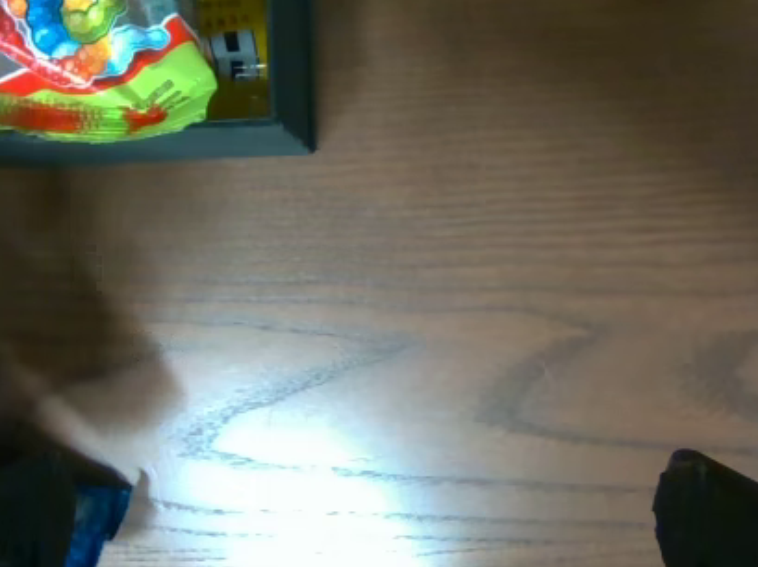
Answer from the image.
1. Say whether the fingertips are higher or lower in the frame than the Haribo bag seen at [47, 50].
Lower.
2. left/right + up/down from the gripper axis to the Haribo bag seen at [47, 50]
Left 9.1cm; up 6.0cm.
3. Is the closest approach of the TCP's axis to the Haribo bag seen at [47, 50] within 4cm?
No
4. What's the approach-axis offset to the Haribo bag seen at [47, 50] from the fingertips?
Roughly 11.0cm.
